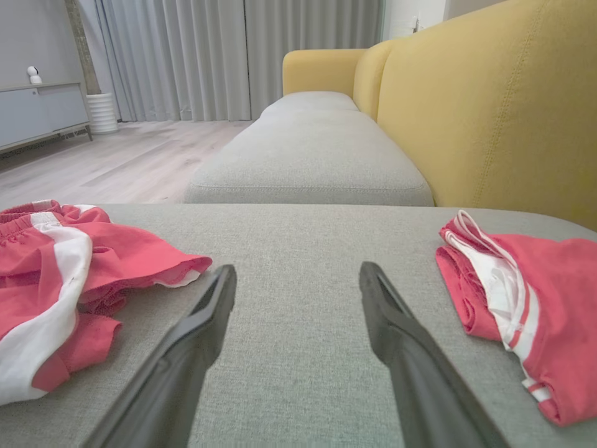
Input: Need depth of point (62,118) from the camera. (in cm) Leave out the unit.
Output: 249.7
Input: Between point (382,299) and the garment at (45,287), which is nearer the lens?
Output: point (382,299)
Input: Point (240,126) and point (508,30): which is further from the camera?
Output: point (240,126)
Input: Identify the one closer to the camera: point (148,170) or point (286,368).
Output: point (286,368)
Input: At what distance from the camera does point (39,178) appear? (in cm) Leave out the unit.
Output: 186.0
